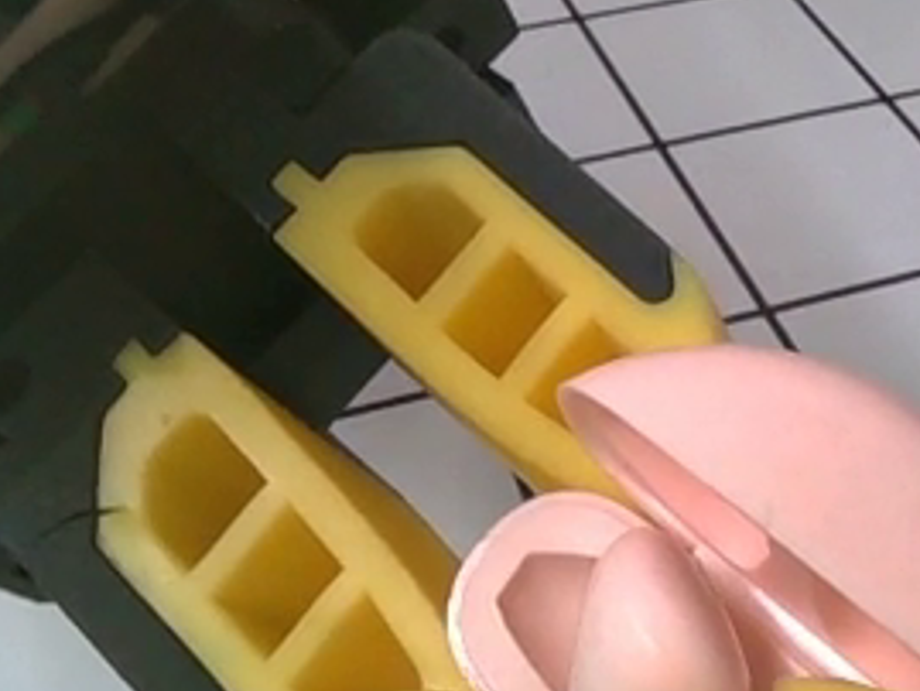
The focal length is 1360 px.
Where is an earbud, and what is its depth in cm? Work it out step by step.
Pixel: (658, 668)
Opposite edges: (572, 675), (725, 615)
Size in pixels = sqrt((725 - 572)**2 + (675 - 615)**2) = 164 px
Actual size ~ 1.3 cm
Distance from the camera = focal length * actual size / size in pixels = 1360 * 1.3 / 164 = 10.8 cm
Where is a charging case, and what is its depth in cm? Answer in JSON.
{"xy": [863, 559], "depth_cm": 9.8}
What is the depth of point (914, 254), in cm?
48.3
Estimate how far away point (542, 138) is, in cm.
13.4
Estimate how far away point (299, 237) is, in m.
0.13
